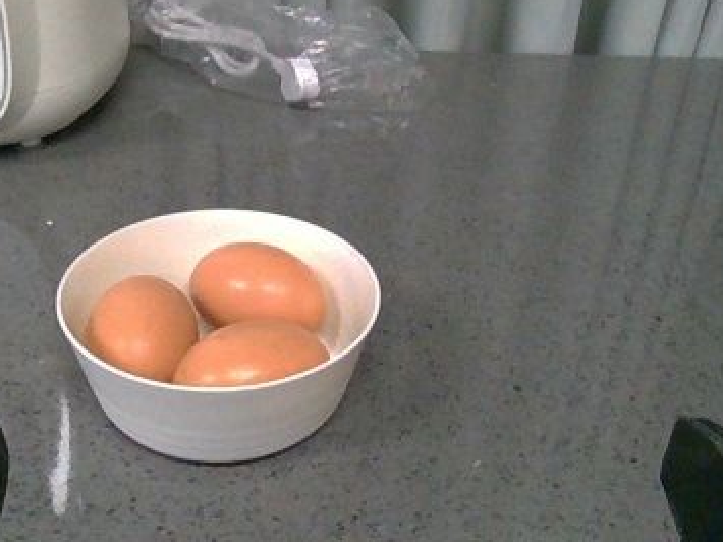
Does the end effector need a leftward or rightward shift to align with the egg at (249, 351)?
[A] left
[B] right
A
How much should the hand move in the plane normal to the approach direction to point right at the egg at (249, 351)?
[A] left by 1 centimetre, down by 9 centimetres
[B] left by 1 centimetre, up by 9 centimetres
A
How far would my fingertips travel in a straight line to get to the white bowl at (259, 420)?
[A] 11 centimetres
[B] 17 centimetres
B
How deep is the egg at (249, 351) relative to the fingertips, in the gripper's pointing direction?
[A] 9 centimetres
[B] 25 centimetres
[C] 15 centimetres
C
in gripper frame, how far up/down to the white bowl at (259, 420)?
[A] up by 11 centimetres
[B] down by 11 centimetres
B
